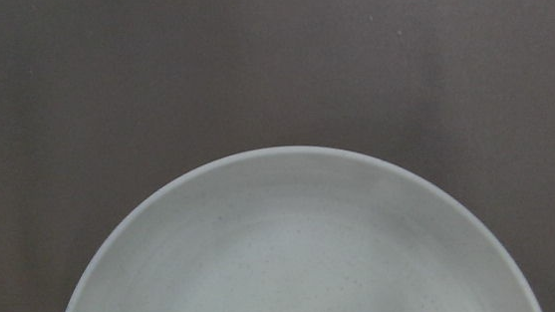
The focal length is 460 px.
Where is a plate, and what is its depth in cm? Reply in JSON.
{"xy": [327, 255], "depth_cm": 20.2}
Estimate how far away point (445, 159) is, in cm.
20.3
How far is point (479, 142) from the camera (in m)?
0.20
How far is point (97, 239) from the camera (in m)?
0.22
